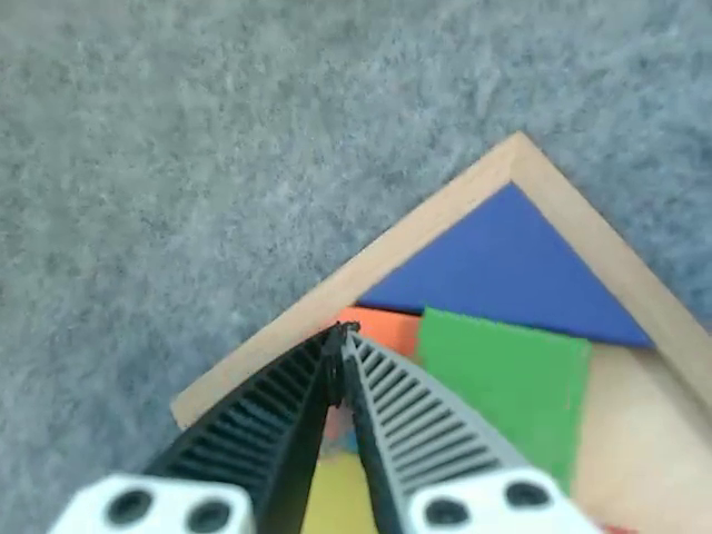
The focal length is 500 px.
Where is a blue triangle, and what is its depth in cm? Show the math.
Pixel: (501, 266)
Edge pixels: (505, 321), (524, 196)
Apparent size = sqrt((524 - 505)**2 + (321 - 196)**2) = 126 px
Real size ~ 3.1 cm
Distance from the camera = focal length * real size / apparent size = 500 * 3.1 / 126 = 12.3 cm
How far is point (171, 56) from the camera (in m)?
0.18
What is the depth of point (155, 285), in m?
0.16
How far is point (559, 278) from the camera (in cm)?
11.5
